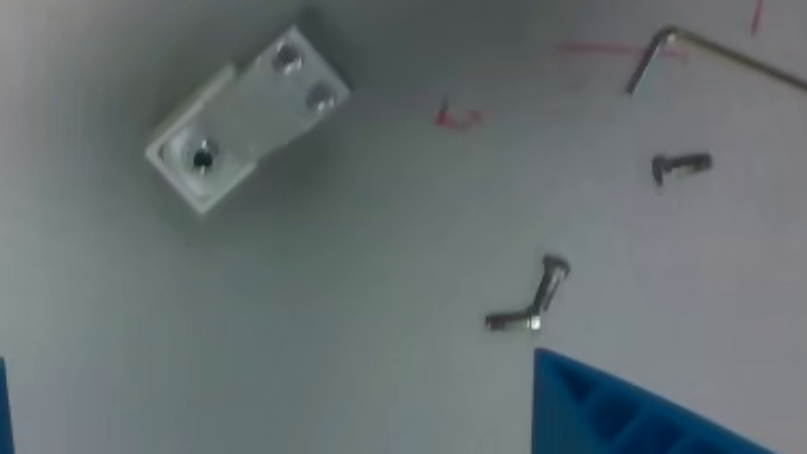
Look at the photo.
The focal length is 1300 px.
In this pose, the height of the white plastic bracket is 1.2 inches.
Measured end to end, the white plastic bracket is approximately 2.0 inches.
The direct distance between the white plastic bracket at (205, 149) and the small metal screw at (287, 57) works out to 1.3 inches.
